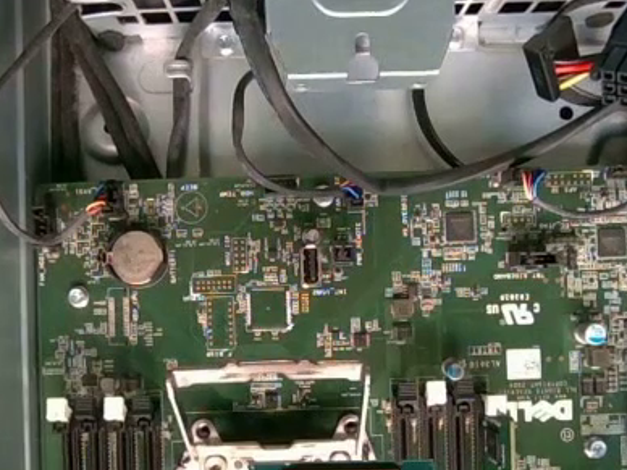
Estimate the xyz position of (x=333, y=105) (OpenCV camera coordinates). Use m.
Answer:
(0.008, -0.052, 0.262)

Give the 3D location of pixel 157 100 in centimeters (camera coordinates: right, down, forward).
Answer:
(-6.4, -5.5, 26.6)

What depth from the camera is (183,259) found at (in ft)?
0.796

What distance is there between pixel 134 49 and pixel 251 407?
6.04 inches

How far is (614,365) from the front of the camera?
0.794ft

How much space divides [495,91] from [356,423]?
0.474 feet

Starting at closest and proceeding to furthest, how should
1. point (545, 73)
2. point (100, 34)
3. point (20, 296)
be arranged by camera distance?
point (545, 73)
point (20, 296)
point (100, 34)

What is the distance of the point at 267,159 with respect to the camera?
0.261 m

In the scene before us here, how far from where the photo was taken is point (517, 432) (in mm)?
239

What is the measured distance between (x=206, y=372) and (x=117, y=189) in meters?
0.075

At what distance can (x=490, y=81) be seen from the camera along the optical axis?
0.874ft

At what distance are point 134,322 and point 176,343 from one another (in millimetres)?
18

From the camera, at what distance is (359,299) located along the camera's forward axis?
0.796ft

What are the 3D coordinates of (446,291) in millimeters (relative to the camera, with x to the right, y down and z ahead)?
(51, 22, 244)

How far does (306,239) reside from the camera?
0.787 feet

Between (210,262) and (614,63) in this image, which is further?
(210,262)

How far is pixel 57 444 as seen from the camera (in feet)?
0.765

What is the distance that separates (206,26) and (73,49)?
0.175 feet

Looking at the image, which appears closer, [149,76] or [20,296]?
[20,296]

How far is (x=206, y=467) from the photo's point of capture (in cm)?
22.8

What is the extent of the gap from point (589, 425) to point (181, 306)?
162 mm

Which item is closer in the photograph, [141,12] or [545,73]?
[545,73]

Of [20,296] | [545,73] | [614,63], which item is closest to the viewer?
[614,63]
